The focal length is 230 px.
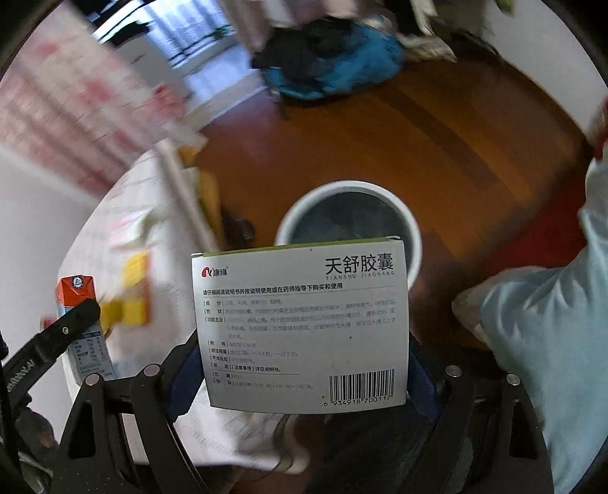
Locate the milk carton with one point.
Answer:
(92, 356)

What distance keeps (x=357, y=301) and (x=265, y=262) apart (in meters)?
0.036

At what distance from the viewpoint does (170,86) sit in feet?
3.530

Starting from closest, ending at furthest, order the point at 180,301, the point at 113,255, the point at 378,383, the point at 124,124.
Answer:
the point at 378,383 < the point at 180,301 < the point at 113,255 < the point at 124,124

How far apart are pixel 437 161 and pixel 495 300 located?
647 mm

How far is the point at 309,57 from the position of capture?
2.066ft

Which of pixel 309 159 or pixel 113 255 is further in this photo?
pixel 309 159

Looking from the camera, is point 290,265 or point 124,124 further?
point 124,124

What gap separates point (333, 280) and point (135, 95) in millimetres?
1100

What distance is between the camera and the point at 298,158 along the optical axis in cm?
80.8

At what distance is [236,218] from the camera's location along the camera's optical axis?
79.6 centimetres

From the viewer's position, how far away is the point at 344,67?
67.9 centimetres

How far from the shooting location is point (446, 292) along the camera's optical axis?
0.563 meters

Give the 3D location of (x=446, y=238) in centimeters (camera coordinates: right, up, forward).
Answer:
(42.5, 6.0, 59.8)

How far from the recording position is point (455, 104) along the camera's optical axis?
2.270 ft

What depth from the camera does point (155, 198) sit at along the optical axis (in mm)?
328

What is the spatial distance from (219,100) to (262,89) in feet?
0.945

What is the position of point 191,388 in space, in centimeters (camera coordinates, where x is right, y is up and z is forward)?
(-4.5, -5.2, 7.6)

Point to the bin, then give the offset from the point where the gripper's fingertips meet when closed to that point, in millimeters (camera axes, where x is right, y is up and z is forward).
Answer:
(348, 201), offset (90, 151, 325)
